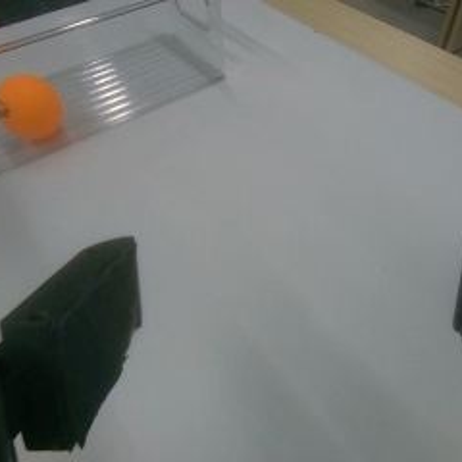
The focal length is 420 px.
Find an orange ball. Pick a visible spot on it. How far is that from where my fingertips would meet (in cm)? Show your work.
Where the fingertips would meet: pixel (292, 255), depth ≈ 11.2 cm
Orange ball: pixel (29, 110), depth ≈ 26.1 cm
Forward = object depth - fingertip depth = 26.1 - 11.2 = 14.9 cm
Right of the fingertips ≈ -15.3 cm
Down from the fingertips ≈ -8.2 cm
Distance = √(forward² + right² + down²) = √(14.9² + (-15.3)² + (-8.2)²) = 22.9 cm
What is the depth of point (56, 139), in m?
0.29
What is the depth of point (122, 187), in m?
0.26
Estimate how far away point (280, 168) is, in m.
0.27
